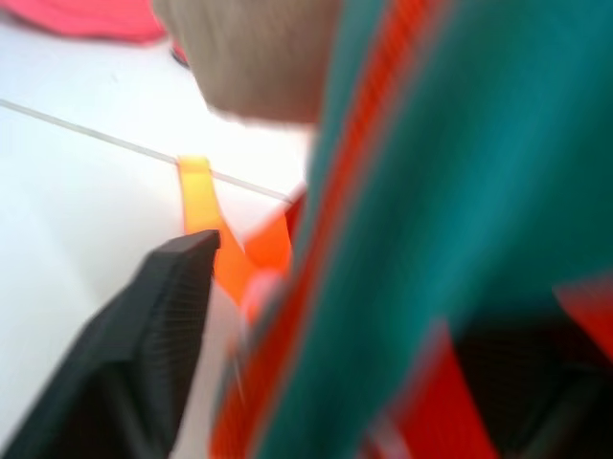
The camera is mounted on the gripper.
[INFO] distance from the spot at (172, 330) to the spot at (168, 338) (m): 0.002
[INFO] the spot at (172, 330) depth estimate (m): 0.066
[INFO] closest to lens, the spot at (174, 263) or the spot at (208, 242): spot at (174, 263)
